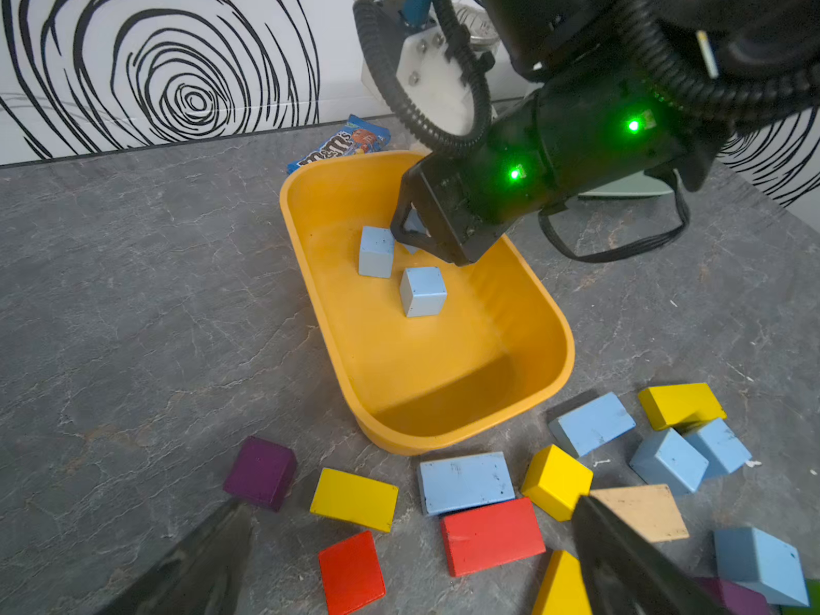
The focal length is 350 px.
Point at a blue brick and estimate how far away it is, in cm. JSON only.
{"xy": [464, 480], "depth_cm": 22.8}
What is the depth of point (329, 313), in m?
0.292
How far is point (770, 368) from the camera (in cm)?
34.2
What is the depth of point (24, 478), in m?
0.205
